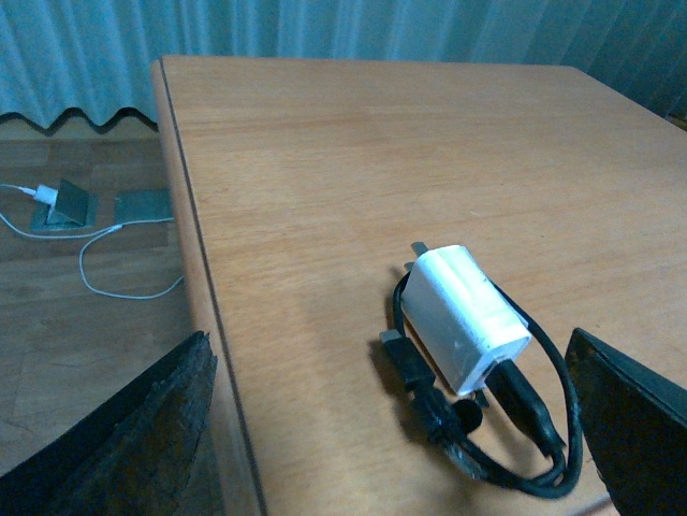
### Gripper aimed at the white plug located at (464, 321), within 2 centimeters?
No.

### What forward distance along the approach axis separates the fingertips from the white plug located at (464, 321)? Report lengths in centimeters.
4.8 centimeters.

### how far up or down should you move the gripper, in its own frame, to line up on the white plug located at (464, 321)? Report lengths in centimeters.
Down: 2.7 centimeters.

